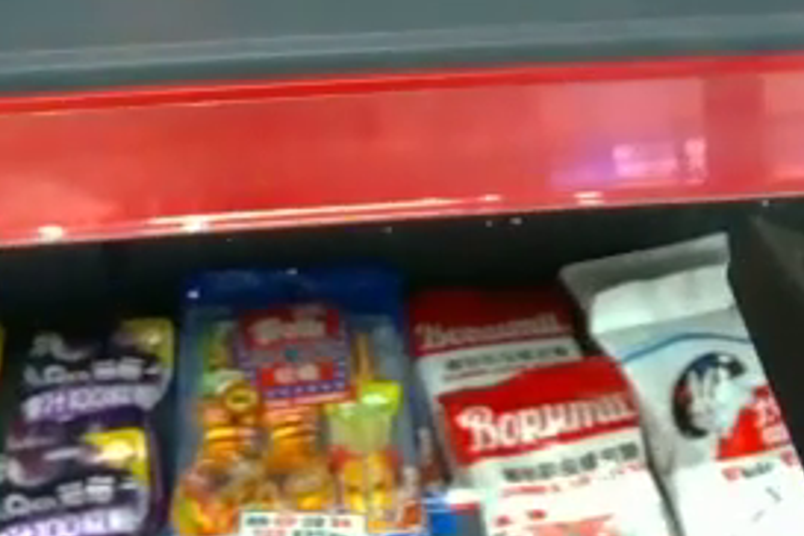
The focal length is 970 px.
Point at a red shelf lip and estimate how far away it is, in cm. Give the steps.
Pixel: (136, 160)
Endpoints: (570, 65), (578, 203)
Apparent span = sqrt((578 - 570)**2 + (203 - 65)**2) = 138 px
True span ~ 3.9 cm
Distance from the camera = focal length * true span / apparent span = 970 * 3.9 / 138 = 27.4 cm
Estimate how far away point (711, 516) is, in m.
0.599
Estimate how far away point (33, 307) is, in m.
0.721
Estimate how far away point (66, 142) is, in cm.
26.3
